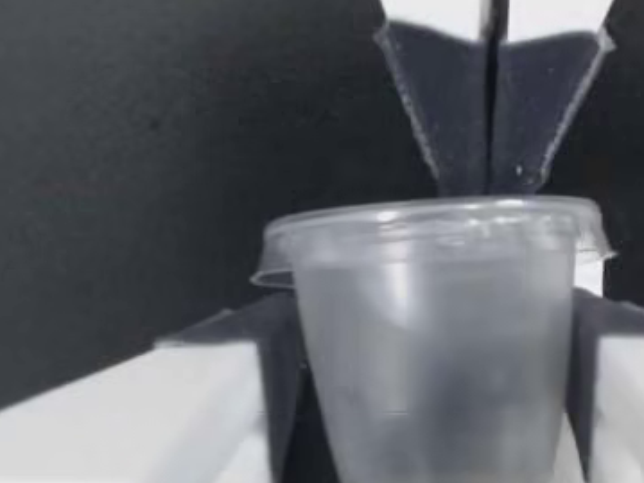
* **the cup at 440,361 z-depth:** 10.7 cm
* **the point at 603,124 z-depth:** 16.3 cm
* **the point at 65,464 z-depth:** 7.2 cm
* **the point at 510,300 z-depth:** 10.7 cm
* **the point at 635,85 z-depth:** 16.5 cm
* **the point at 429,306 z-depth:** 10.6 cm
